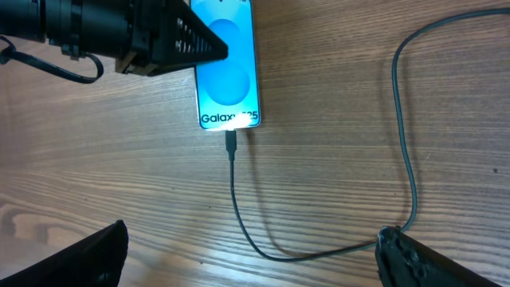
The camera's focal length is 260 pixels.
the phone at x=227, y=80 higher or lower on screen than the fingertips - Higher.
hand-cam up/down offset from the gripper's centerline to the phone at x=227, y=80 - Up 0.5 inches.
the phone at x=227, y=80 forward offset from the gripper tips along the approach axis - 9.0 inches.
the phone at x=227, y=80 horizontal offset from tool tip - Left 1.2 inches.
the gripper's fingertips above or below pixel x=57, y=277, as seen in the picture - Above.
